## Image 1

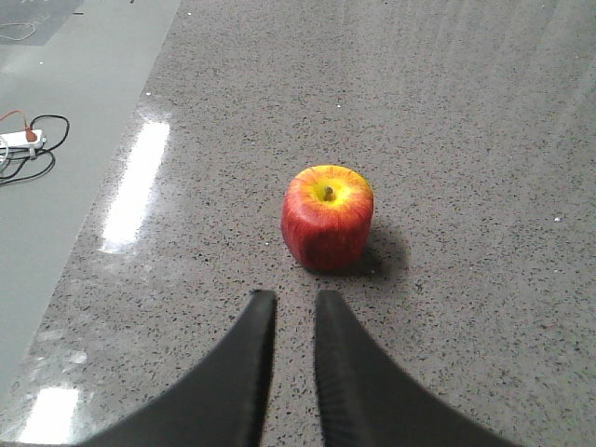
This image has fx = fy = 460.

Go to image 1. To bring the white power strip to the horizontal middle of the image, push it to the right.
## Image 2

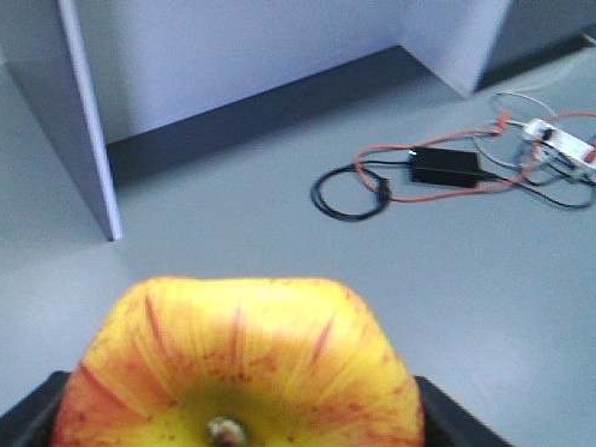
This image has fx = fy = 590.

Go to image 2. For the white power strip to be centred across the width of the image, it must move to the left.
